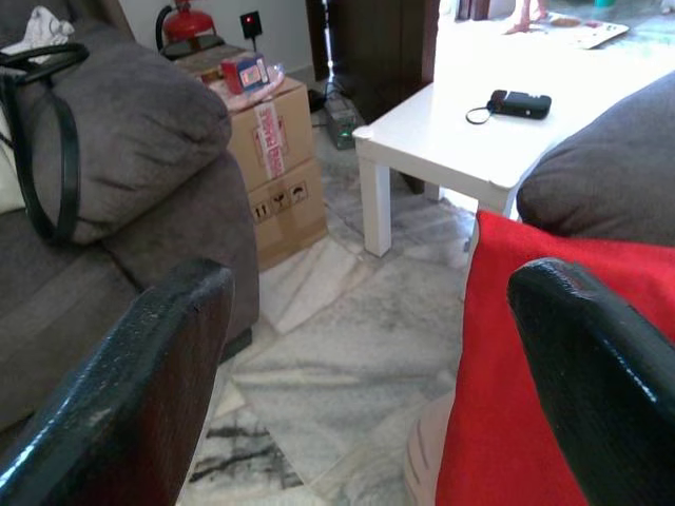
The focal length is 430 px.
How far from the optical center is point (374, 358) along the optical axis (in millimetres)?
905

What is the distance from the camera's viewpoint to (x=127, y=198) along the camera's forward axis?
54.5cm

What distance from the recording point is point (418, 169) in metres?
0.825

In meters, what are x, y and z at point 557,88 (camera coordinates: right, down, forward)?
(0.493, -0.370, 0.956)

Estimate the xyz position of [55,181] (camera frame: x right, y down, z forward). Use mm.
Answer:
(-355, -88, 536)

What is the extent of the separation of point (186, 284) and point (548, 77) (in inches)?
44.64

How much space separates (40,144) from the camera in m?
0.565

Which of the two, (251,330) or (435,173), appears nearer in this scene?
(435,173)

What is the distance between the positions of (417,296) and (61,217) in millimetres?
728

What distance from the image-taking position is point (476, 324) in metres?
0.395

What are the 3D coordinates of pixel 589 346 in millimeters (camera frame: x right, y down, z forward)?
(42, 16, 71)

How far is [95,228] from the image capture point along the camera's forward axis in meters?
0.547

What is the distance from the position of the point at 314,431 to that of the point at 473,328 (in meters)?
0.520

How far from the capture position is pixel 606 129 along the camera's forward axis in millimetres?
420

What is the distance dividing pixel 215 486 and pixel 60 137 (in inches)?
24.21

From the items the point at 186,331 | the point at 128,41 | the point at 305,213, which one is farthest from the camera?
the point at 305,213

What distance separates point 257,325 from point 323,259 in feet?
0.805

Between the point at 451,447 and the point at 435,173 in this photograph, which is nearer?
the point at 451,447

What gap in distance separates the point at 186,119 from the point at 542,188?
1.432 feet

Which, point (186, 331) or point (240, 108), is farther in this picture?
point (240, 108)

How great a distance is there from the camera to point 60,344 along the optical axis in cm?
59.4

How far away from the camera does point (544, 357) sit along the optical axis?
8.5 centimetres

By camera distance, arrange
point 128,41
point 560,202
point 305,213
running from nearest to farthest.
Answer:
point 560,202, point 128,41, point 305,213
